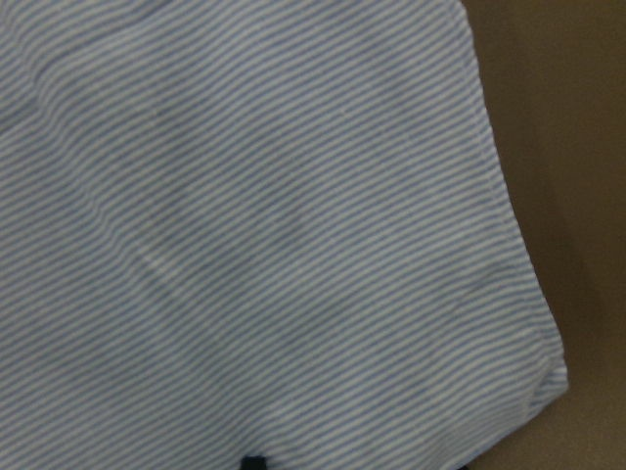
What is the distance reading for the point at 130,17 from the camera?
0.127 meters

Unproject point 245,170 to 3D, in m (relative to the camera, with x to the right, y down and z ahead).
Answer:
(-0.020, -0.018, 0.133)

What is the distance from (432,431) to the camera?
13.6cm

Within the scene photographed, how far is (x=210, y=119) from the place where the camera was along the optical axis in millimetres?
131

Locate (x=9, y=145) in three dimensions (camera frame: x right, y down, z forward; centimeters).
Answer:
(-9.0, -2.6, 13.2)

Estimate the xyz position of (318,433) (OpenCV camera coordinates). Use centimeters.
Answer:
(0.1, 5.9, 13.3)

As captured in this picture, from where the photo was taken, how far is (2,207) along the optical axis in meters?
0.132

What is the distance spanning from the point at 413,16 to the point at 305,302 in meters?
0.091

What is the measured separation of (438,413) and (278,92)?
0.350ft

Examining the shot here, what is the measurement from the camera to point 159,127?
128 mm

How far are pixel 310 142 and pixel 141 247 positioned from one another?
0.191 feet

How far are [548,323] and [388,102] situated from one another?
84 mm

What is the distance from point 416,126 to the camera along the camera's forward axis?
0.137 metres

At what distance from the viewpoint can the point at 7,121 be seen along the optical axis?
13.3 cm

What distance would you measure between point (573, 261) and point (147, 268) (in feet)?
0.427

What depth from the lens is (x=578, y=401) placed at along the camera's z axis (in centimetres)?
14.2

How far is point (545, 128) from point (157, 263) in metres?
0.124

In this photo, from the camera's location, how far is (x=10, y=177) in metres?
0.132
